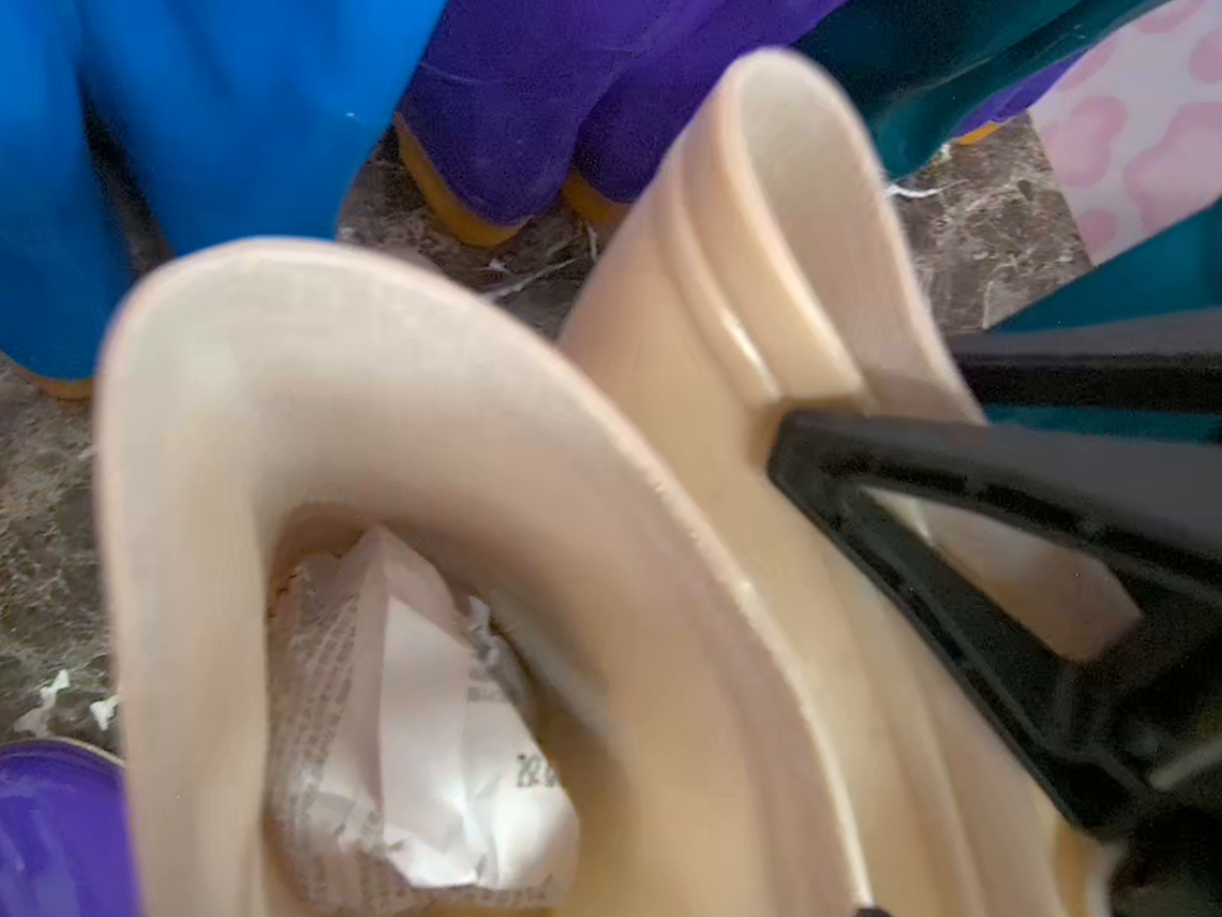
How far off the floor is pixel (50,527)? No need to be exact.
Its height is 0 millimetres.

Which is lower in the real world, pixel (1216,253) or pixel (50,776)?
It's pixel (50,776).

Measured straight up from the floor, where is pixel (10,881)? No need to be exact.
Its height is 47 millimetres.

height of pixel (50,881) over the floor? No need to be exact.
Its height is 47 millimetres.

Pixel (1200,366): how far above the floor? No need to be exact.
It's 292 millimetres up.

